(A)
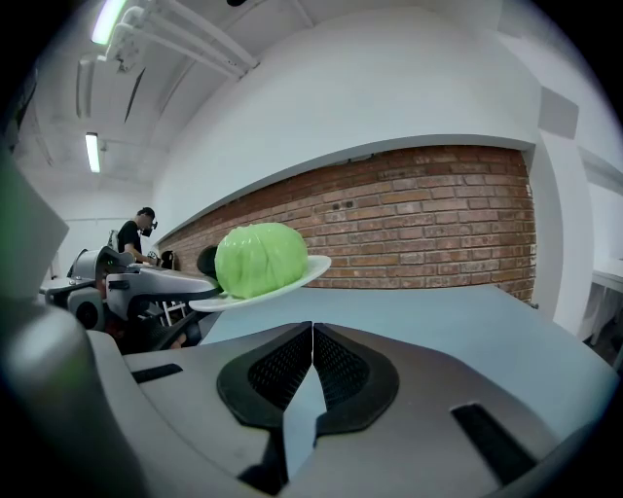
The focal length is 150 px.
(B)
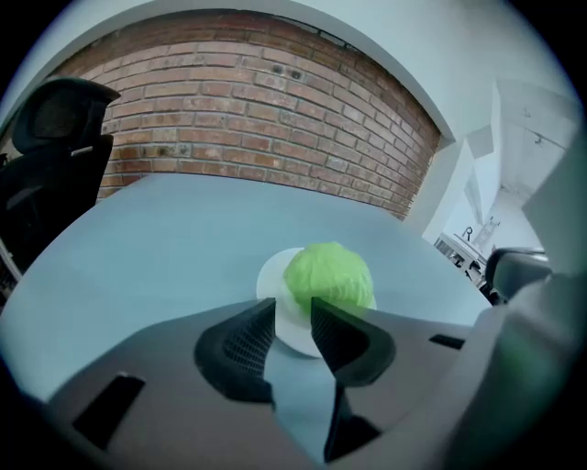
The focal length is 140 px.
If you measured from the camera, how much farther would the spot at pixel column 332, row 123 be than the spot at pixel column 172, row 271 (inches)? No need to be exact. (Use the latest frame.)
Roughly 13 in
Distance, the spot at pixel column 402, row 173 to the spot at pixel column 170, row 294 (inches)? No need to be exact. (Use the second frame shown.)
Roughly 42 in
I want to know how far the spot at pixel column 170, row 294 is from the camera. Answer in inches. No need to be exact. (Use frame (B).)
Roughly 4 in
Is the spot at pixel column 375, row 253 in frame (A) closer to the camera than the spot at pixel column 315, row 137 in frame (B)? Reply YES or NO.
NO
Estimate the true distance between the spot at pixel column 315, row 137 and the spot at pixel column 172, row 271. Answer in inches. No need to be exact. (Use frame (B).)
Roughly 24 in
